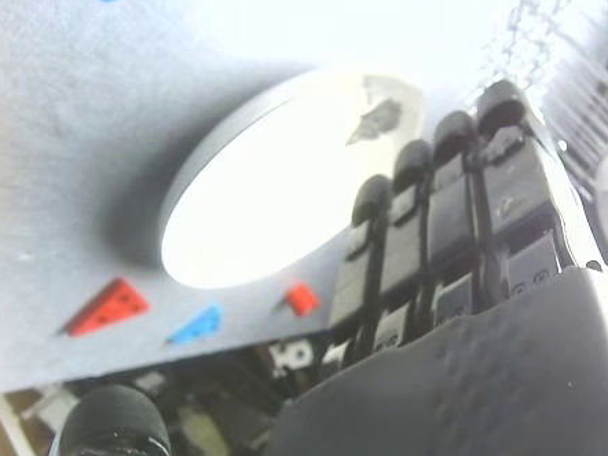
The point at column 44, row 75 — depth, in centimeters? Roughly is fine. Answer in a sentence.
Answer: The distance between the lens and the point at column 44, row 75 is 18 centimeters.
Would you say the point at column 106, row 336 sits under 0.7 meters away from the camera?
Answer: Yep
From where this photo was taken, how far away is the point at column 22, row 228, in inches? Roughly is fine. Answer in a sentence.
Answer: The distance between the lens and the point at column 22, row 228 is 9 inches.
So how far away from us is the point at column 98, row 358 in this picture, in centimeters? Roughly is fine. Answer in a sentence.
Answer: Measured from the camera, the point at column 98, row 358 is 39 centimeters away.
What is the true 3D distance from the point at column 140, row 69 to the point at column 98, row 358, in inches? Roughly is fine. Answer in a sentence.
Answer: The point at column 140, row 69 and the point at column 98, row 358 are 11 inches apart.
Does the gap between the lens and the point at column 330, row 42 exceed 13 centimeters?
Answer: Yep
